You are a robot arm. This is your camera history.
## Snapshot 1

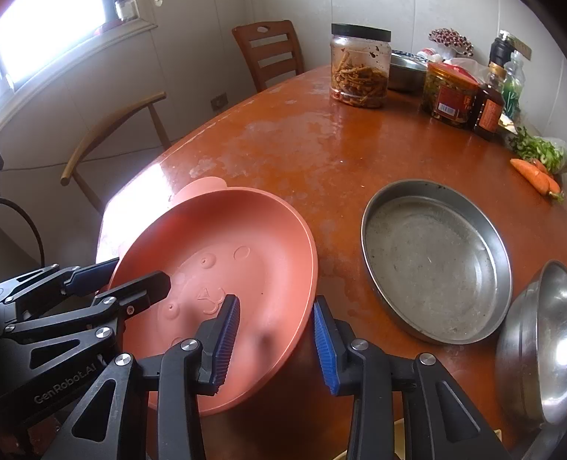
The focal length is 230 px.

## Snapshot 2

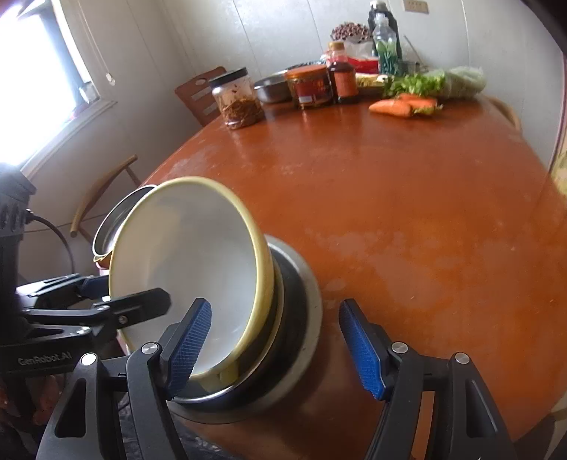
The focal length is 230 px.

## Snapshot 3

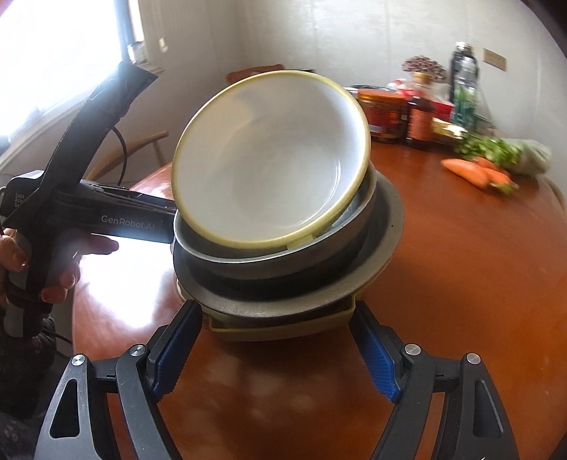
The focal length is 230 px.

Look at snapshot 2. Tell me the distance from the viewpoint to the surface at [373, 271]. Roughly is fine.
18 cm

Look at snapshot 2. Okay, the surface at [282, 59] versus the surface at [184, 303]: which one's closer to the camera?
the surface at [184, 303]

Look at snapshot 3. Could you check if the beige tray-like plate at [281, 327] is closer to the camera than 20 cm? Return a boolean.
true

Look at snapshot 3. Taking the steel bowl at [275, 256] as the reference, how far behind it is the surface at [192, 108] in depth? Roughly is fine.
95 cm

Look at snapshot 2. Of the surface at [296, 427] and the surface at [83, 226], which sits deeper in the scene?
the surface at [83, 226]

